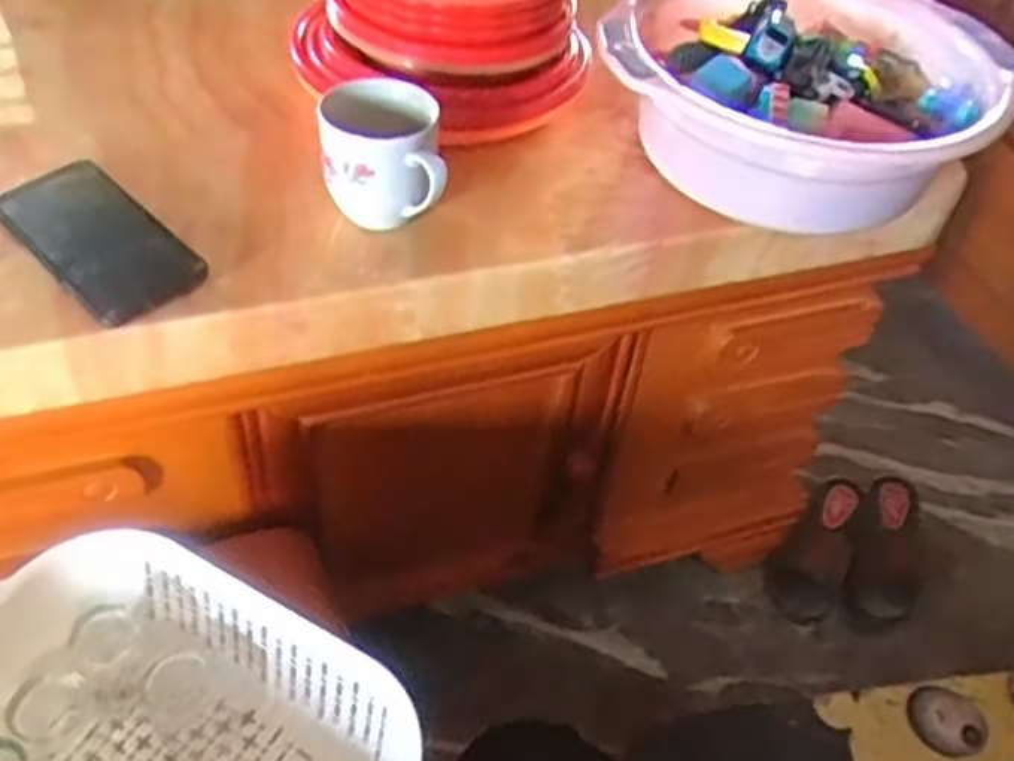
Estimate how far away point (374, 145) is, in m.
0.607
